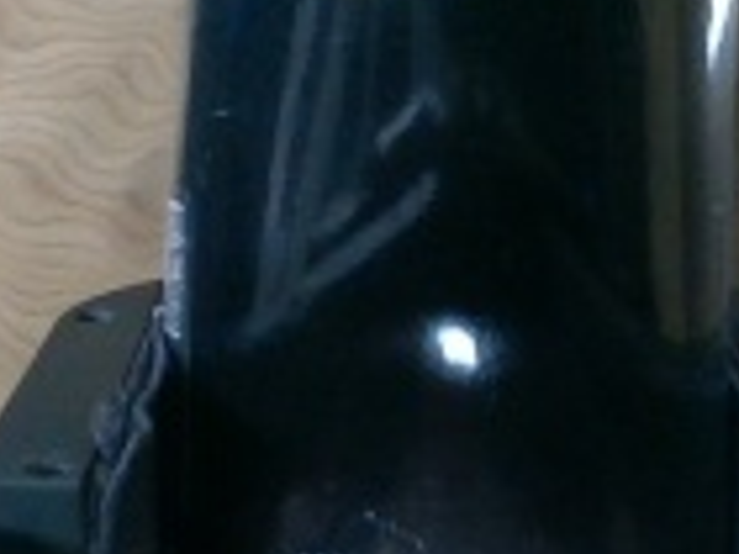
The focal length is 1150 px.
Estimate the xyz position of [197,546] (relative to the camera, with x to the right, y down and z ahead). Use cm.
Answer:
(-1.3, 2.0, 8.3)

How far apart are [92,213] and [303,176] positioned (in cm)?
9.3

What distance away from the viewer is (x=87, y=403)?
79 mm

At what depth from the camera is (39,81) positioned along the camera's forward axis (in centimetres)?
16.7

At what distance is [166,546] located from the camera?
8.4 centimetres

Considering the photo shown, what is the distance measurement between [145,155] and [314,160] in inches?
3.35

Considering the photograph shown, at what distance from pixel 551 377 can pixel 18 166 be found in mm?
116

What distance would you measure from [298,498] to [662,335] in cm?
2.8

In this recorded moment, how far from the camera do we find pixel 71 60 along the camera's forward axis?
6.44 inches

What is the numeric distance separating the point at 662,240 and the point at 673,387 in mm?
10

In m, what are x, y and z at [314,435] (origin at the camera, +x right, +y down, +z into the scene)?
(-0.004, 0.011, 0.080)

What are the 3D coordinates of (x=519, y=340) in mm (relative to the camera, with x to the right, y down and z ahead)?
(10, 4, 78)

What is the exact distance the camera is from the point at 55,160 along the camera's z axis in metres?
0.167

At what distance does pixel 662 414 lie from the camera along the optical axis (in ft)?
0.265

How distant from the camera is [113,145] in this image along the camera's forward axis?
162mm

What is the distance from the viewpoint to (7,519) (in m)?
0.070

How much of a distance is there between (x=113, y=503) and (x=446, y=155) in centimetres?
3.2

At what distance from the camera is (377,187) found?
0.078 meters
